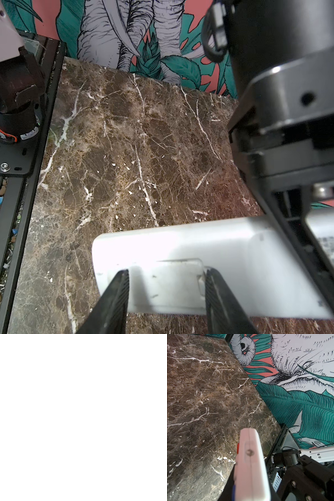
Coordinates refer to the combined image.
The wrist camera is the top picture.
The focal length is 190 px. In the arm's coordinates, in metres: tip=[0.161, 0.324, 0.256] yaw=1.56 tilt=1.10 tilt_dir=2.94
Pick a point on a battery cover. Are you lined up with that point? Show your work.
Battery cover: at (169, 283)
Going straight down, the gripper lands at: (154, 283)
Offset right in the picture ≈ 0.008 m
Offset up in the picture ≈ 0.000 m
Picture right, in the arm's axes = (cos(yaw), sin(yaw)) = (cos(1.56), sin(1.56)) = (0.011, 1.000)
Picture up, in the arm's axes = (-sin(yaw), cos(yaw)) = (-1.000, 0.011)
Move = offset right * picture right + offset up * picture up = 0.008 * (0.011, 1.000) + 0.000 * (-1.000, 0.011) = (0.000, 0.008) m
Goal = tip + move = (0.161, 0.324) + (0.000, 0.008) = (0.161, 0.332) m
Distance to move = sqrt(0.000^2 + 0.008^2) = 0.008 m
Lined up (within 0.02 m)? 0.008 < 0.02, so yes
